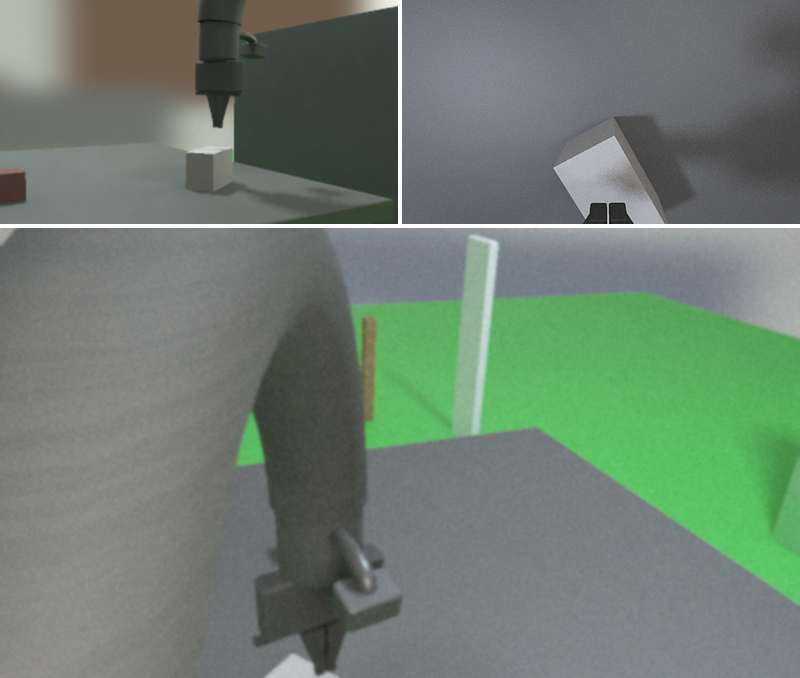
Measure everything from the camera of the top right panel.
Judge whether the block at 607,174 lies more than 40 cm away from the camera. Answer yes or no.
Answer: No.
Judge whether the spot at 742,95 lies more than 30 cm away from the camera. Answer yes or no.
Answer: No.
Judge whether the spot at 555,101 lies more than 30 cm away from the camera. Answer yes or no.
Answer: No.
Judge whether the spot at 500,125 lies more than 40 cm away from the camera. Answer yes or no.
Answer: No.
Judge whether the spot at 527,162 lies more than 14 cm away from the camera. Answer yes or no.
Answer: Yes.
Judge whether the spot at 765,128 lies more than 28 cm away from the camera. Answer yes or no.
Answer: No.
